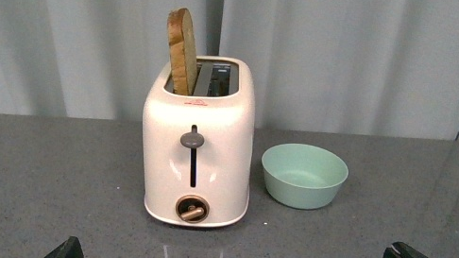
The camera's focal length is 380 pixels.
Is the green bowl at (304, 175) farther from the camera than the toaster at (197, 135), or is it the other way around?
The green bowl
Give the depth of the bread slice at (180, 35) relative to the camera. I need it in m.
0.426 metres
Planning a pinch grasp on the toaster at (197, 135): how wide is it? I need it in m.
0.121 metres
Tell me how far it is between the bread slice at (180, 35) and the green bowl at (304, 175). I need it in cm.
29.1 centimetres
